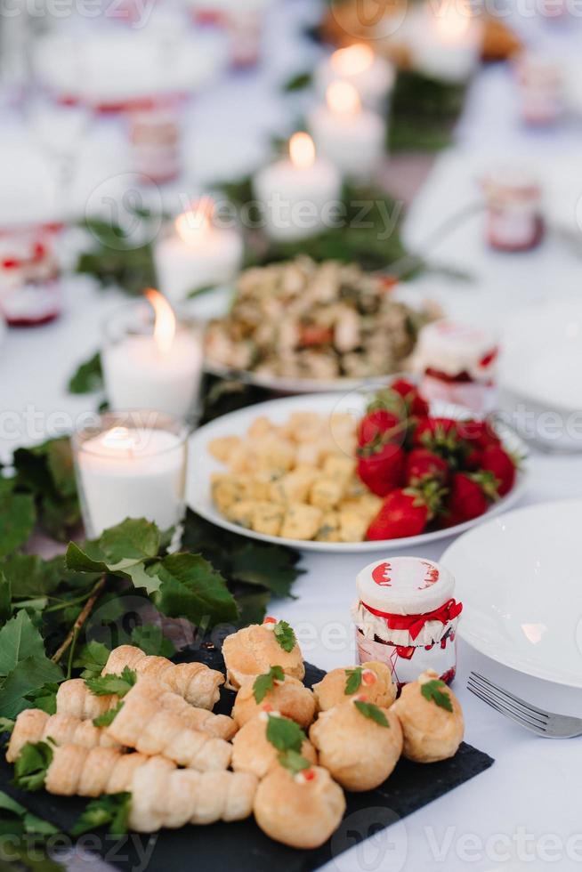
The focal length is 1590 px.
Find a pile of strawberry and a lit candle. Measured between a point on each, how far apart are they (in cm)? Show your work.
Pile of strawberry: pixel (428, 464), depth ≈ 116.5 cm
Lit candle: pixel (151, 359), depth ≈ 140.9 cm
Gap in the image plane ≈ 24.1 cm
Depth gap = 140.9 - 116.5 = 24.4 cm
Distance = √(gap in the image plane² + depth gap²) = √(24.1² + 24.4²) = 34.3 cm
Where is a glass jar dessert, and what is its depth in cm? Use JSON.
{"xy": [407, 617], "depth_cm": 98.1}
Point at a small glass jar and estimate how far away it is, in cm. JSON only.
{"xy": [131, 471], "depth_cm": 117.6}
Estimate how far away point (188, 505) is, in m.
1.22
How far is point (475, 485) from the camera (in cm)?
117.6
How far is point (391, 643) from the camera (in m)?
0.99
